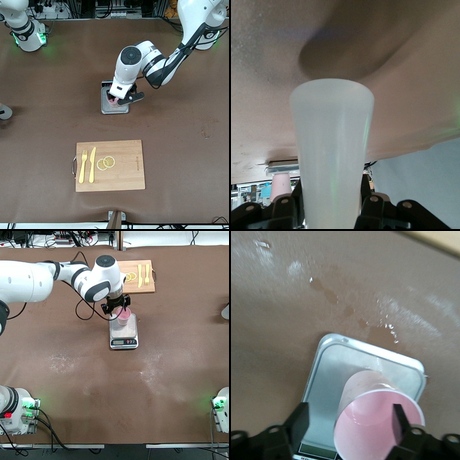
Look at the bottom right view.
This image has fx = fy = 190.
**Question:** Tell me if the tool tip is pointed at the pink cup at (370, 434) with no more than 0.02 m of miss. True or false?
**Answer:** False.

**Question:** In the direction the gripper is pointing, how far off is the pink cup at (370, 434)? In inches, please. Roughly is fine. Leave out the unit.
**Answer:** 1

